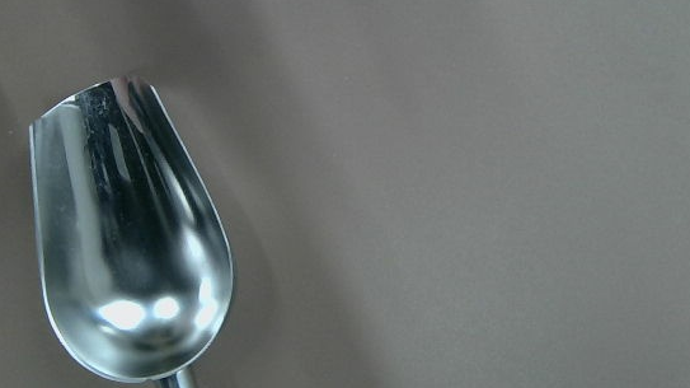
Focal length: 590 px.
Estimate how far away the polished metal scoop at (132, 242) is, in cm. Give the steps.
True size ~ 14.6 cm
Endpoints: (113, 81), (150, 381)
Size in the image = sqrt((150 - 113)**2 + (381 - 81)**2) = 302 px
Distance from the camera = focal length * true size / size in the image = 590 * 14.6 / 302 = 28.5 cm
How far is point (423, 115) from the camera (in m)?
0.296
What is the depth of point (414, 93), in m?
0.295
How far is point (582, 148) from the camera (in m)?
0.291
